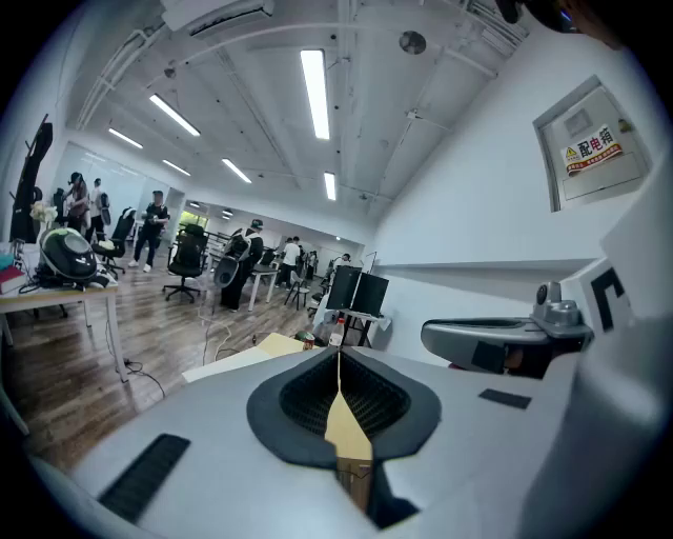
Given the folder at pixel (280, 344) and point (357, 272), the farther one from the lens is point (357, 272).
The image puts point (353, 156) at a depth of 2.7 m.
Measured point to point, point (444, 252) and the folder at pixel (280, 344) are 1.4 m apart.
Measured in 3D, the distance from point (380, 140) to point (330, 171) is 1.7 m.
